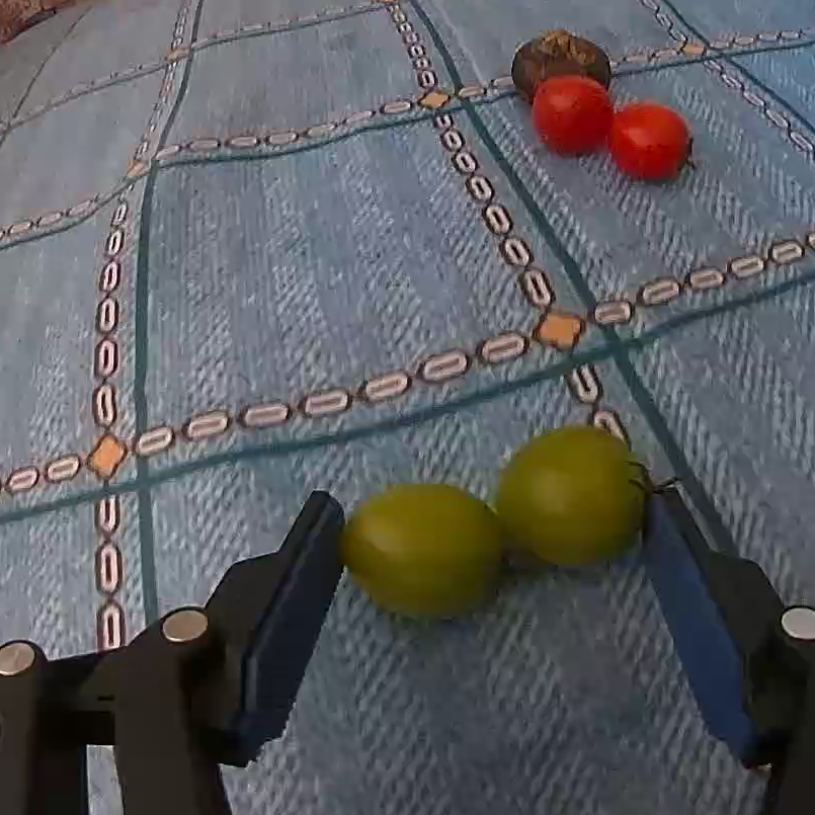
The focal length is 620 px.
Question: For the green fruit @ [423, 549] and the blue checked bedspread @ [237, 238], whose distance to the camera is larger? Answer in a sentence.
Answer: Between the green fruit @ [423, 549] and the blue checked bedspread, the object deeper in the scene is the blue checked bedspread.

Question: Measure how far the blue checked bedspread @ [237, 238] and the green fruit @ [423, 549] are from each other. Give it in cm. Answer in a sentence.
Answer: The actual distance between the blue checked bedspread @ [237, 238] and the green fruit @ [423, 549] is close to 13.2 cm.

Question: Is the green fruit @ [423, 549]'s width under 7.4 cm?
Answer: Yes.

